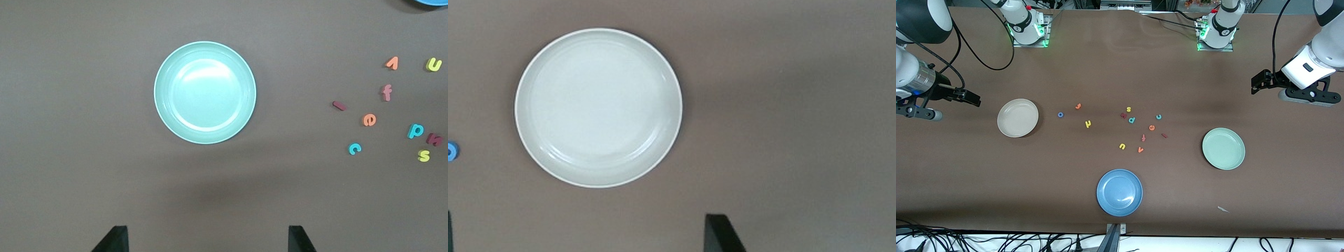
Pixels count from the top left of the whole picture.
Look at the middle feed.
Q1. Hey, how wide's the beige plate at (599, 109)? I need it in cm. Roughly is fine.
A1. Probably around 20 centimeters.

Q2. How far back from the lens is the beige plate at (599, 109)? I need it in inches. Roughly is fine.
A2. About 21 inches from the camera.

